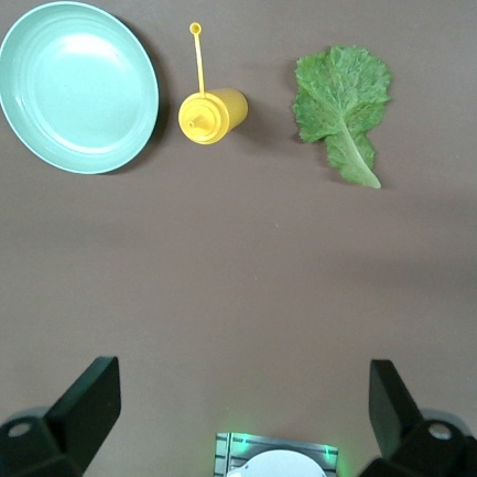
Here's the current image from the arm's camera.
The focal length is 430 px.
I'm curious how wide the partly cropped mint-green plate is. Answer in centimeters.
19.9 centimetres.
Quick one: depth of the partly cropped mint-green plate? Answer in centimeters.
52.1 centimetres.
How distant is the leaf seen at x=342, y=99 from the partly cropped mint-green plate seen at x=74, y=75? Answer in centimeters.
32.8 centimetres.
